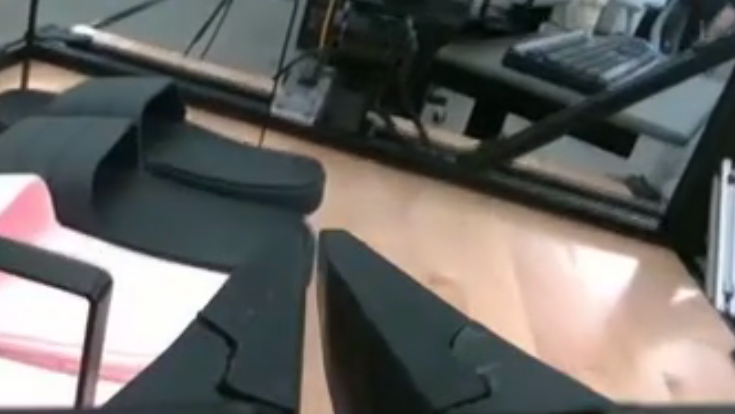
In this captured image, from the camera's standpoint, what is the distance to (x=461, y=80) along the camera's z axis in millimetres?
1128

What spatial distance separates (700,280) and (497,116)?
44.1 cm

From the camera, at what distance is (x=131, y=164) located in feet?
1.392

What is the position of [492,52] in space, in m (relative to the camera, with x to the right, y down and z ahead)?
(0.199, -0.254, 1.196)

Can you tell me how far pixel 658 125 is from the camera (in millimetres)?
997

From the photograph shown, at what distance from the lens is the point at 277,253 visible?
9.7 cm

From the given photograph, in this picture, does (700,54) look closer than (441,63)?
Yes

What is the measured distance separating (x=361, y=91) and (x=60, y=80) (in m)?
0.322

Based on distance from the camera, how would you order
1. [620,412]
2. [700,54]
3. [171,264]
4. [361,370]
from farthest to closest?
1. [700,54]
2. [171,264]
3. [361,370]
4. [620,412]

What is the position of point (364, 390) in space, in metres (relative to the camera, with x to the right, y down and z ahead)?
(-0.001, 0.021, 0.084)

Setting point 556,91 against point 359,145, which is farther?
point 556,91

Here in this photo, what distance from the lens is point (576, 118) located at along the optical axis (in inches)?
31.95

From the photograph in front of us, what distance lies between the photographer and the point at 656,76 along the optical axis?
2.585 ft

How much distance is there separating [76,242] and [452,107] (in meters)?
0.875

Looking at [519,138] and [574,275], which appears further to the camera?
[519,138]

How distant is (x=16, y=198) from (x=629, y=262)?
23.62 inches

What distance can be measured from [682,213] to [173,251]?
608mm

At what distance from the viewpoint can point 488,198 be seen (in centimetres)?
80.1

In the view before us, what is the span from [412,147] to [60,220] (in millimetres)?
512

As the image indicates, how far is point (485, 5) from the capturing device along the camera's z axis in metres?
0.618

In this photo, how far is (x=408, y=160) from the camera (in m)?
0.806

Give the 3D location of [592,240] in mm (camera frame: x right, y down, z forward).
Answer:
(222, 31, 776)

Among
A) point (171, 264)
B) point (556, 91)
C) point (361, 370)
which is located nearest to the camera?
point (361, 370)
